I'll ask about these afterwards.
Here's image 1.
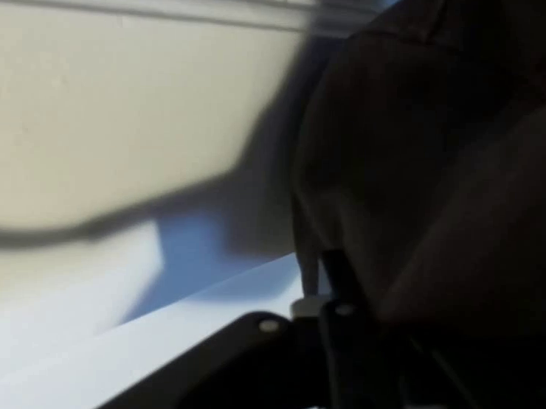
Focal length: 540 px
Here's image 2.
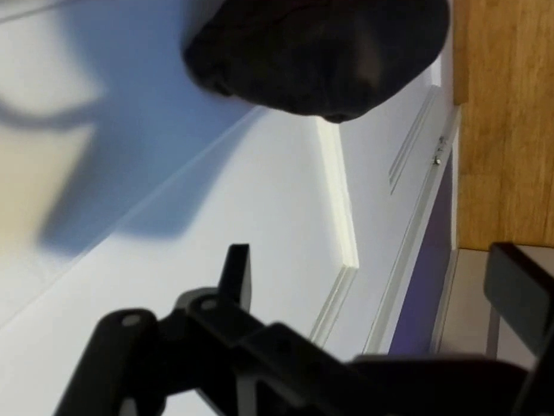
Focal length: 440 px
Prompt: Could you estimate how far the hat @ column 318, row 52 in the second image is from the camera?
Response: 0.233 m

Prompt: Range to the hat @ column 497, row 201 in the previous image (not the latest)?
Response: 0.117 m

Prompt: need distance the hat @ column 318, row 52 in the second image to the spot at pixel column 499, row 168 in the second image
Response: 1.347 m

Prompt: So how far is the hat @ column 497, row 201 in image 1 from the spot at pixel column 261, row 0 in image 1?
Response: 0.093 m

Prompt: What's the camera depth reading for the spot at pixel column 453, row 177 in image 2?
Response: 1.378 m

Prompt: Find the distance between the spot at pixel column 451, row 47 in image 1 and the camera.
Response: 0.149 m

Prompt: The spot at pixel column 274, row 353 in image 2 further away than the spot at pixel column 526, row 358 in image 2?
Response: Nope

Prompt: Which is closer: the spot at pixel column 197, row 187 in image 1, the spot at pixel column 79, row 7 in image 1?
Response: The spot at pixel column 79, row 7 in image 1

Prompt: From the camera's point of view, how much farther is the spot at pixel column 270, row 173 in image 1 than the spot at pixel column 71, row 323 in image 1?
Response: 0.045 m

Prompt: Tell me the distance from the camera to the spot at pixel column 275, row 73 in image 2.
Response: 0.245 m

